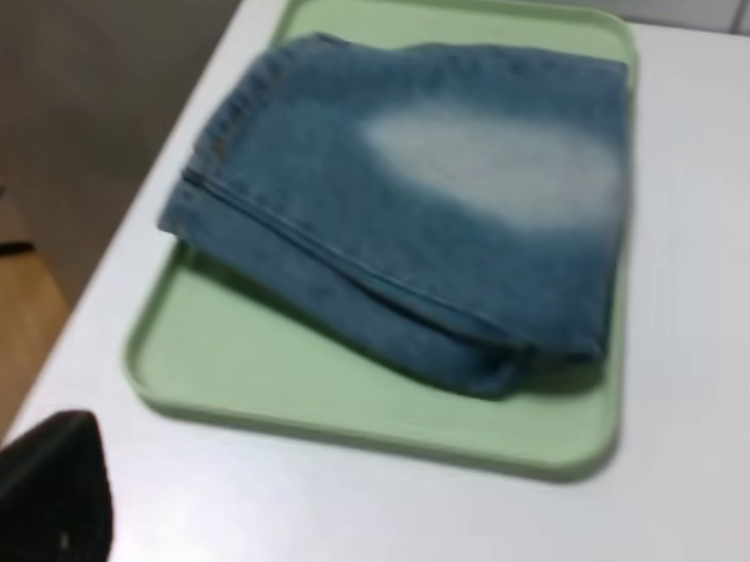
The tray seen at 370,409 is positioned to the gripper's left.
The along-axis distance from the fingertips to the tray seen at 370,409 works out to twenty-six centimetres.
